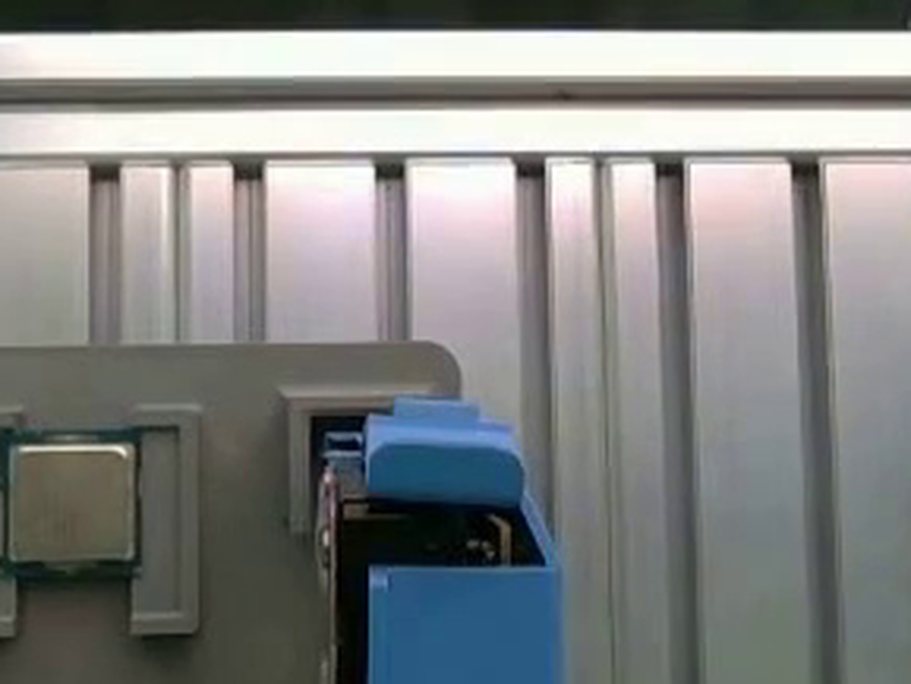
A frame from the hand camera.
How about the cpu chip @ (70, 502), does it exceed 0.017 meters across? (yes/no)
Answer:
Yes.
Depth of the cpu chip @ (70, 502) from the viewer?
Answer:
31.8 centimeters.
